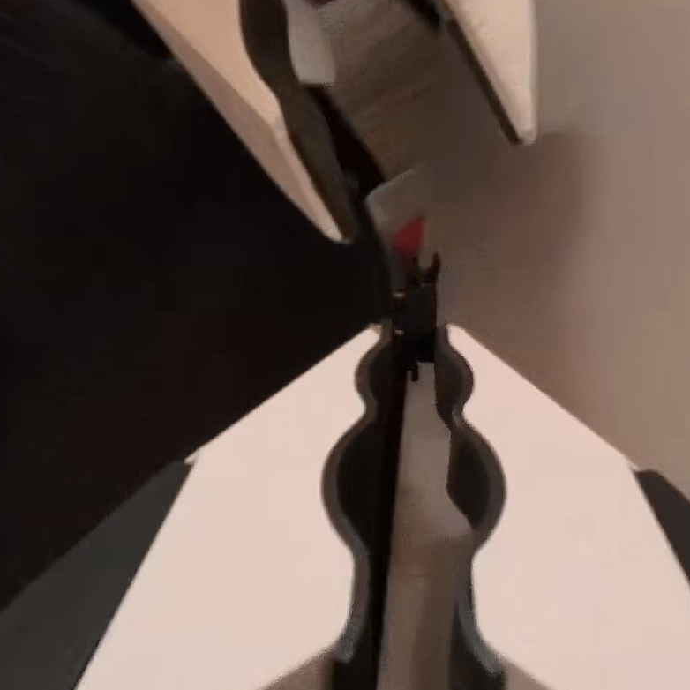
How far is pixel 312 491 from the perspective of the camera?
90 millimetres

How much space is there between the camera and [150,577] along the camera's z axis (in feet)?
0.258

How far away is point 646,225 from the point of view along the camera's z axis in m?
0.172

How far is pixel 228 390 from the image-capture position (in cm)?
21.8

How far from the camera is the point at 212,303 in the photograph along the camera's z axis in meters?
0.227

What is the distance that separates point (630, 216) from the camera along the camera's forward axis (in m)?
0.177

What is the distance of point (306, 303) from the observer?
0.776 feet

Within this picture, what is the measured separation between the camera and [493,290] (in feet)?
0.662
